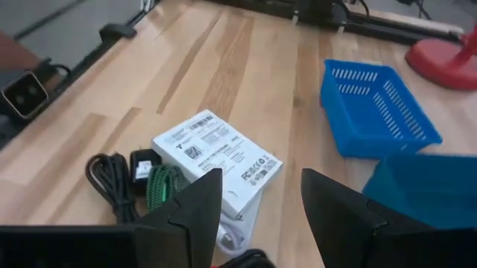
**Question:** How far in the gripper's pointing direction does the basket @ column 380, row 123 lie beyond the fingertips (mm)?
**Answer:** Roughly 259 mm.

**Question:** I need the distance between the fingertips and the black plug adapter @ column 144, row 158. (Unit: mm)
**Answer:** About 176 mm straight-line.

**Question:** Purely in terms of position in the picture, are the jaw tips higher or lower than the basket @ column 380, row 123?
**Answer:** The jaw tips are lower in the picture.

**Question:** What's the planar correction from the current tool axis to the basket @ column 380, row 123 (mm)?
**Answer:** It's 206 mm right and 57 mm down in the gripper's frame.

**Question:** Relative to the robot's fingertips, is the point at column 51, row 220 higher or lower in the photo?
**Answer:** In the photo, the point at column 51, row 220 appears lower than the robot's fingertips.

